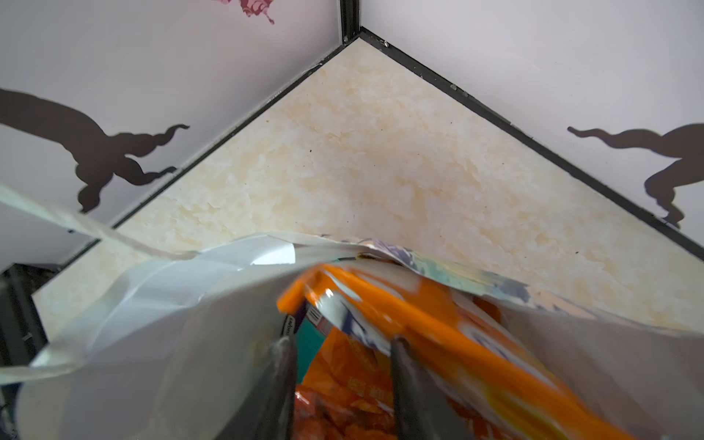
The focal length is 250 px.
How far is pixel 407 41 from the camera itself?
0.497m

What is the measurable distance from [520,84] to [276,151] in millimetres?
416

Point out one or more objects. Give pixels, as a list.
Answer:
- orange-and-white packet (400, 304)

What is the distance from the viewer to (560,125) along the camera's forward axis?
393mm

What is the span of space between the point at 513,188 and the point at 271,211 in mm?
379

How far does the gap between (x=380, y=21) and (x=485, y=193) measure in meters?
0.394

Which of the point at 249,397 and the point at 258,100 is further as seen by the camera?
the point at 258,100

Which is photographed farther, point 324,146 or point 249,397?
point 324,146

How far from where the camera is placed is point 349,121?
1.467ft

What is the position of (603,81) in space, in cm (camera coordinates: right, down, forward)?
(34.8, -15.8, 32.7)

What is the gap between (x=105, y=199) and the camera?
16.99 inches

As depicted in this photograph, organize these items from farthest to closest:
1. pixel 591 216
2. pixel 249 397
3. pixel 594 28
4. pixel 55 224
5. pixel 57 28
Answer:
pixel 55 224 > pixel 591 216 > pixel 594 28 > pixel 57 28 > pixel 249 397

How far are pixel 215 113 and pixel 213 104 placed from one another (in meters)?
0.018

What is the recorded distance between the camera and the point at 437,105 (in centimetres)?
44.7

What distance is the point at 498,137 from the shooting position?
415mm

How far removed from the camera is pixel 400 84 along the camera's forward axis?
47.1 centimetres

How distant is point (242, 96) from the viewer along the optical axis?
494mm

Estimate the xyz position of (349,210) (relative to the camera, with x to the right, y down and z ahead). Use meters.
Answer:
(0.013, 0.002, 0.385)
